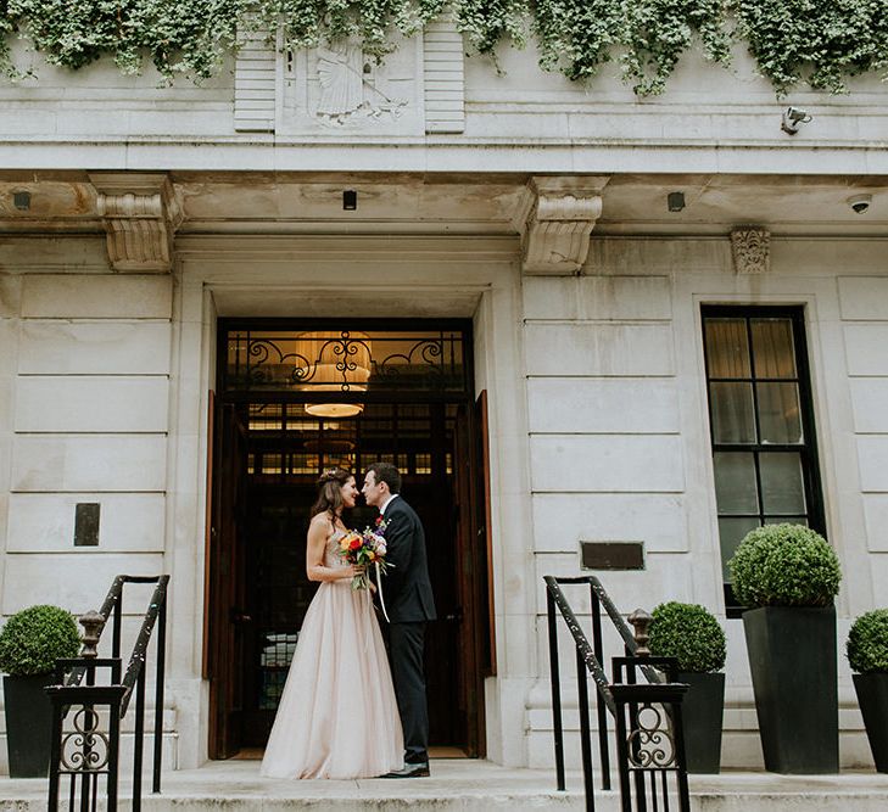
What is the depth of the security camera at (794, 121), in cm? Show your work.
Edge pixels: (803, 109), (783, 131)
Real size ≈ 22.4 cm
Size in pixels = √((803 − 783)² + (131 − 109)²) = 30 px
Focal length ≈ 1180 px
Depth = focal length × real size / size in pixels = 1180 × 22.4 / 30 = 881.1 cm
